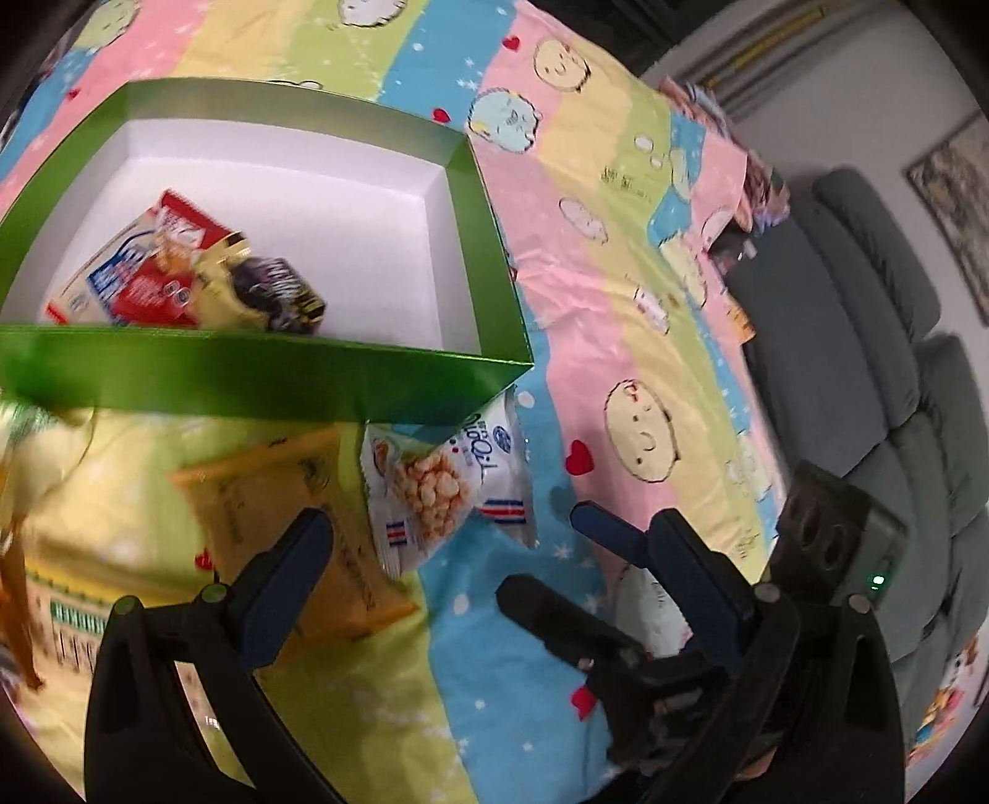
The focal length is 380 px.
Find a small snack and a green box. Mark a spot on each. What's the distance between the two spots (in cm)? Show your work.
Small snack: pixel (424, 492), depth: about 14.9 cm
Green box: pixel (266, 375), depth: about 11.5 cm
Gap across the image: about 6.9 cm
Depth gap = 14.9 - 11.5 = 3.4 cm
Distance = sqrt(gap across the image^2 + depth gap^2) = sqrt(6.9^2 + 3.4^2) = 7.7 cm
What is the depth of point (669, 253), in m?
0.594
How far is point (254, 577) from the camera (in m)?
0.068
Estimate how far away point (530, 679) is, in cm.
16.2
